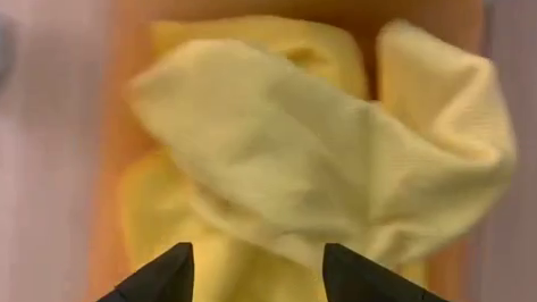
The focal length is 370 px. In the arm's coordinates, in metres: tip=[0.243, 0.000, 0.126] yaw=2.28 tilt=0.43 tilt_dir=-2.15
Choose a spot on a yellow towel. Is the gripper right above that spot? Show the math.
Yellow towel: pixel (293, 162)
Where the gripper would land: (269, 245)
Error right in the picture: about 0.012 m
Error up in the picture: about 0.038 m
Picture right, in the arm's axes = (cos(yaw), sin(yaw)) = (cos(2.28), sin(2.28)) = (-0.651, 0.759)
Picture up, in the arm's axes = (-sin(yaw), cos(yaw)) = (-0.759, -0.651)
Move = error right * picture right + error up * picture up = 0.012 * (-0.651, 0.759) + 0.038 * (-0.759, -0.651) = (-0.037, -0.016) m
Target = tip + move = (0.243, 0.000) + (-0.037, -0.016) = (0.206, -0.016) m
Distance to move = sqrt((-0.037)^2 + (-0.016)^2) = 0.040 m
Lined up (within 0.02 m)? 0.040 >= 0.02, so no
